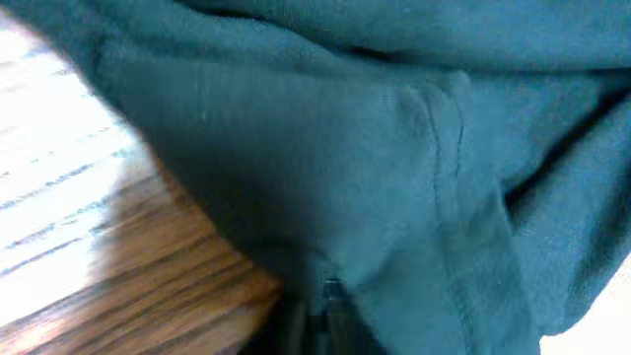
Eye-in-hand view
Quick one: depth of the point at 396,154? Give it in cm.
10.0
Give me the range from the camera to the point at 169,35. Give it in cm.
8.5
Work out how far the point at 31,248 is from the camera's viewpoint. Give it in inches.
3.1
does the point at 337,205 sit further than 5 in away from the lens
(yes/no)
no
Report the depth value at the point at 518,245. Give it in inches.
4.5
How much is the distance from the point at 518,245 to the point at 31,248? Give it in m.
0.148
